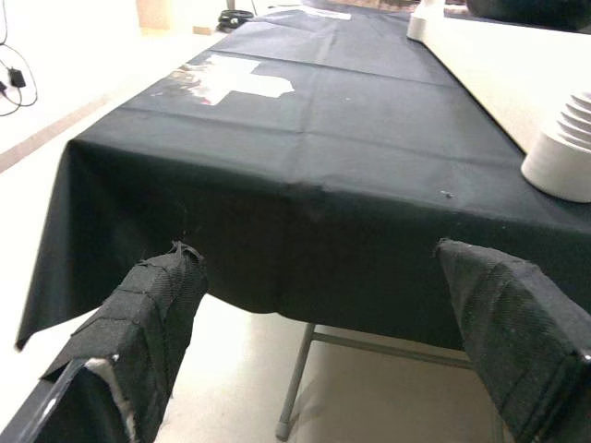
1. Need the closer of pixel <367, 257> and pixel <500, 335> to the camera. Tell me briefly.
Pretty sure it's pixel <500, 335>.
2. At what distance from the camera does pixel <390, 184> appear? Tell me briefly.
That's 26.6 centimetres.
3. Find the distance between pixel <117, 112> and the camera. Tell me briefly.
Close to 30.6 centimetres.
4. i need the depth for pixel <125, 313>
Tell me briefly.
I'd estimate 6.7 centimetres.
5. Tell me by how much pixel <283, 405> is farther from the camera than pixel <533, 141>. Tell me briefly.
Close to 52.7 centimetres.
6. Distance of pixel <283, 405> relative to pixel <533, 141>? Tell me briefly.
It comes to 74.1 centimetres.
